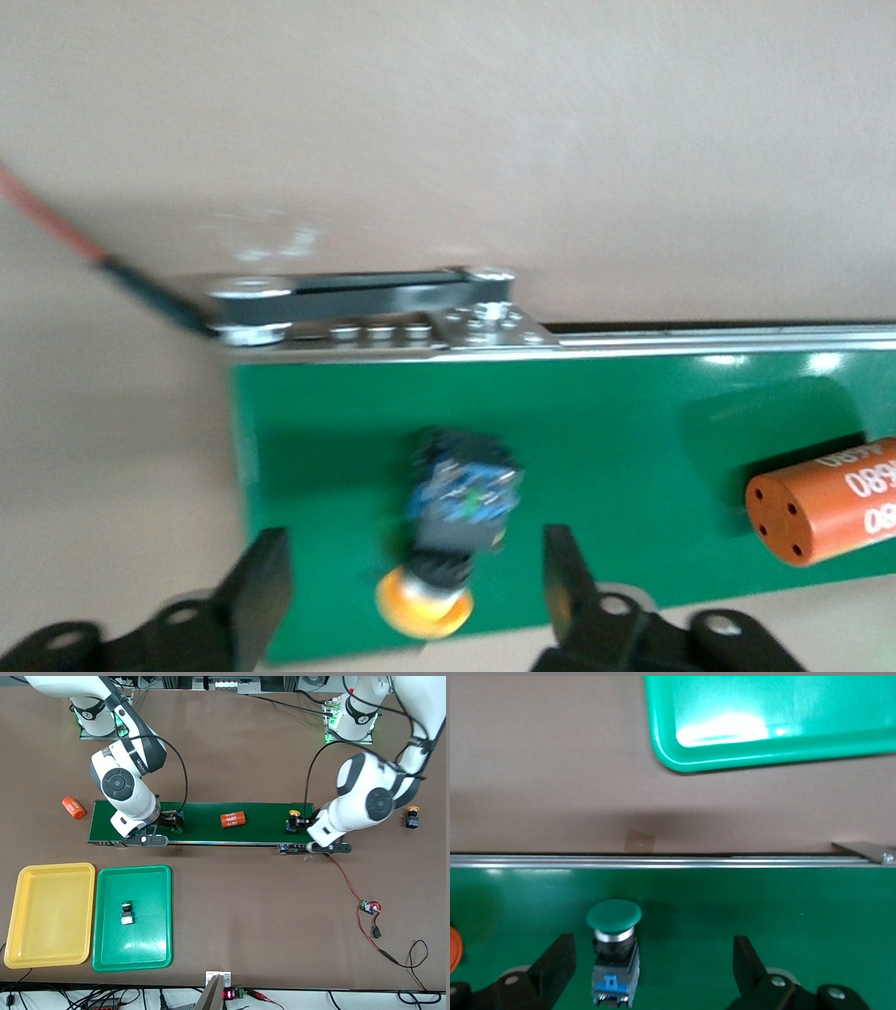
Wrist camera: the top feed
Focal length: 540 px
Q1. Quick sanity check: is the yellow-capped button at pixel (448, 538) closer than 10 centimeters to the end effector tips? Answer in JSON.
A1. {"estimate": true}

